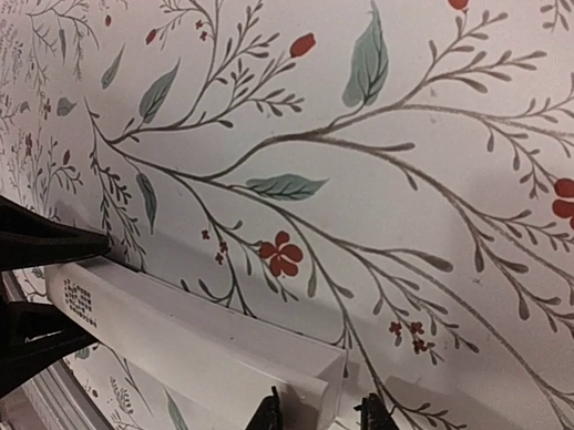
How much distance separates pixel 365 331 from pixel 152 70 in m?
0.135

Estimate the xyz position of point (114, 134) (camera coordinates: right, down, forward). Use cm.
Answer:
(-8.5, -3.9, 17.0)

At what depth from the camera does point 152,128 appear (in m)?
0.153

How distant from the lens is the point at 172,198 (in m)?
0.148

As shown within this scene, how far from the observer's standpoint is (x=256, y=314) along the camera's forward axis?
128 millimetres

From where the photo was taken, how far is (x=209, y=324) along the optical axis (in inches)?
4.57

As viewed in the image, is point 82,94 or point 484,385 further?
point 82,94

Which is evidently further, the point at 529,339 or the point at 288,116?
the point at 288,116

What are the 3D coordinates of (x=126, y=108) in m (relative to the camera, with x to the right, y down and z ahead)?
(-0.076, -0.050, 0.163)

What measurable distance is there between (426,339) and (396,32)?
0.281 feet

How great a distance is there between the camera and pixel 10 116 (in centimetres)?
27.9

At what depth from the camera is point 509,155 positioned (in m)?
0.081

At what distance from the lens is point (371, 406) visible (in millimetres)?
82

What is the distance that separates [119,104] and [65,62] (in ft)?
0.281

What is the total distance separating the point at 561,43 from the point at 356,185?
68mm

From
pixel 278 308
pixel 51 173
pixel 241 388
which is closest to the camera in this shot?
pixel 241 388

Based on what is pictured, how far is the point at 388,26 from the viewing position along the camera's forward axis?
0.094 meters

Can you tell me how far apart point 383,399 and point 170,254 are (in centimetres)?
9.9

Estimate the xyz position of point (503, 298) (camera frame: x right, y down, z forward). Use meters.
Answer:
(0.055, 0.021, 0.084)

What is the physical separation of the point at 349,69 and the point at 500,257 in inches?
2.60

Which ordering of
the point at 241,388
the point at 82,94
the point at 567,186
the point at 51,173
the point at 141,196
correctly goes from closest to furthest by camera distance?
the point at 567,186 < the point at 241,388 < the point at 141,196 < the point at 82,94 < the point at 51,173

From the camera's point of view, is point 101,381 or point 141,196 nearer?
point 141,196

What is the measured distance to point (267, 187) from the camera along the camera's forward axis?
121 millimetres
